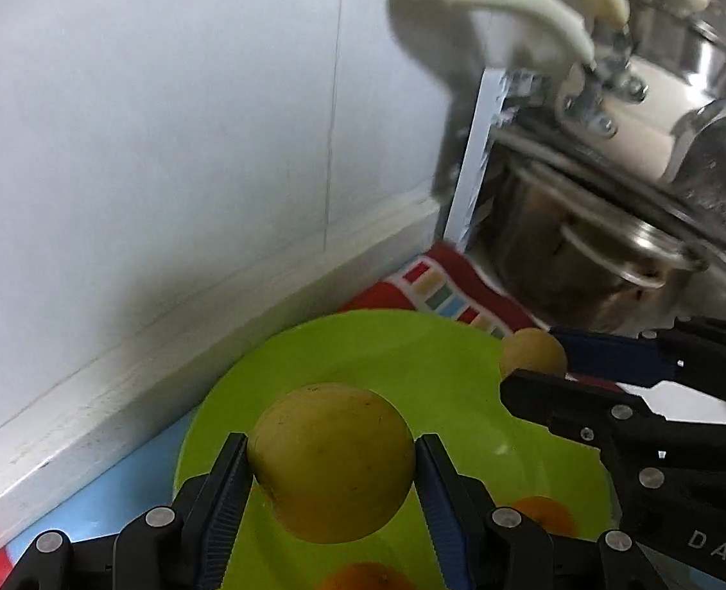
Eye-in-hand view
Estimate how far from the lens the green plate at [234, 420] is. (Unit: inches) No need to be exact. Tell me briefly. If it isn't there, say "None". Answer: Estimated at 7 in.
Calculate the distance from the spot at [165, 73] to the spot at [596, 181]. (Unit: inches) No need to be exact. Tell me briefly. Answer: That's roughly 10 in.
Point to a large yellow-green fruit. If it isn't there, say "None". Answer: [330, 461]
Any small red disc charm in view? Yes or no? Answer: No
